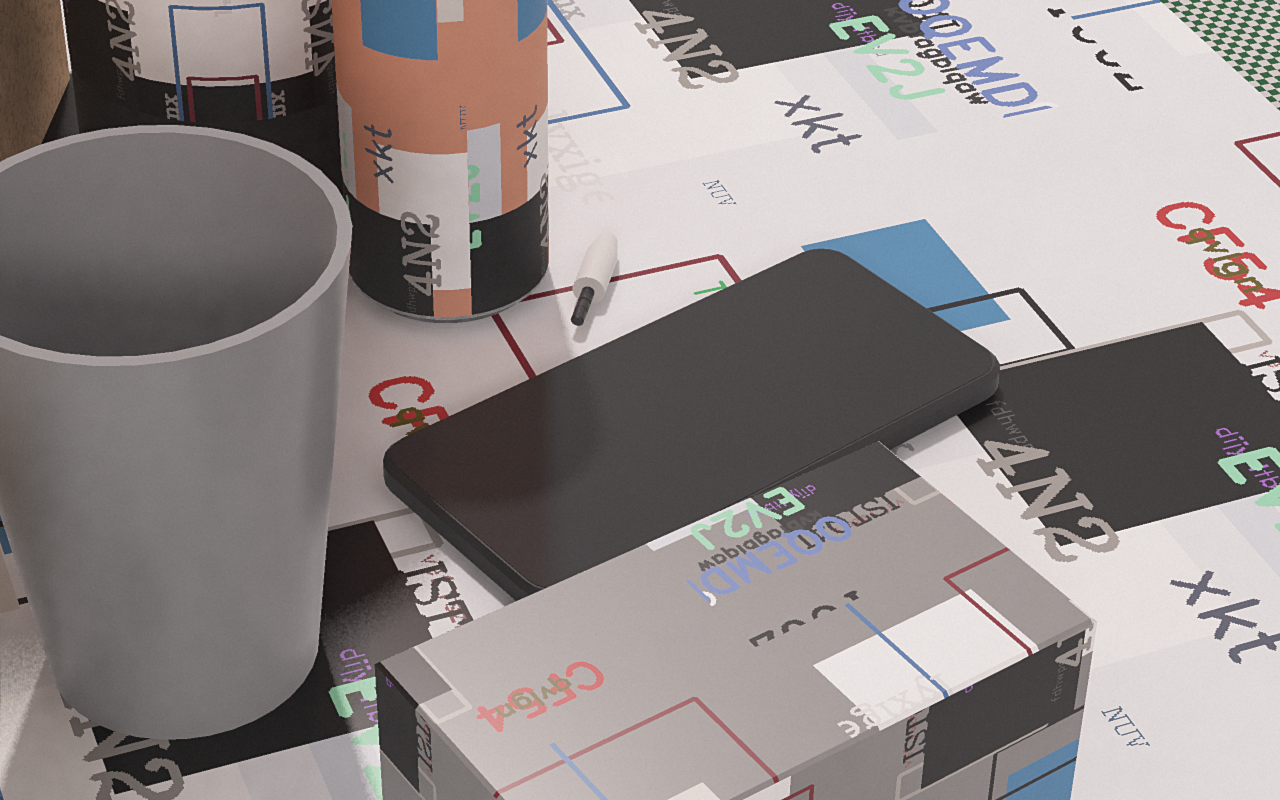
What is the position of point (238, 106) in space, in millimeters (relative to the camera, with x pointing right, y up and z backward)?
(-104, 76, -727)

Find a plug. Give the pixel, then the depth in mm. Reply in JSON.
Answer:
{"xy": [594, 275], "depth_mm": 732}

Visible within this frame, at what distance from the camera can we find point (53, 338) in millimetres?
607

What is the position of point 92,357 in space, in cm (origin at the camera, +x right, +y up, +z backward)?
(-10.3, 0.8, -53.2)

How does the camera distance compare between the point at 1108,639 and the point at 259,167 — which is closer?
the point at 259,167

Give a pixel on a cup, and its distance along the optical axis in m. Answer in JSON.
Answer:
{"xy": [176, 449], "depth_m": 0.547}

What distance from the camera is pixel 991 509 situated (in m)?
0.672

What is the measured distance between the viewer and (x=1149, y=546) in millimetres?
662

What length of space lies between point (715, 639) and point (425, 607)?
0.132 metres

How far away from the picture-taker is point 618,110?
813 mm

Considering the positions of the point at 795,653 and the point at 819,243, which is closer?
the point at 795,653

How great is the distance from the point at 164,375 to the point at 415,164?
174mm

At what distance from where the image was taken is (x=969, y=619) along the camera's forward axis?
0.531 metres

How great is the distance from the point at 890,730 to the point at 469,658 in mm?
78

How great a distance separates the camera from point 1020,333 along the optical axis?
729mm

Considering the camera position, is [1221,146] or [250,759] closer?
[250,759]

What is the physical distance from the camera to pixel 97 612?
581 millimetres

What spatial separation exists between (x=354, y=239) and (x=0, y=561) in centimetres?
13.0

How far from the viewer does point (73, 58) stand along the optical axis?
0.747 meters
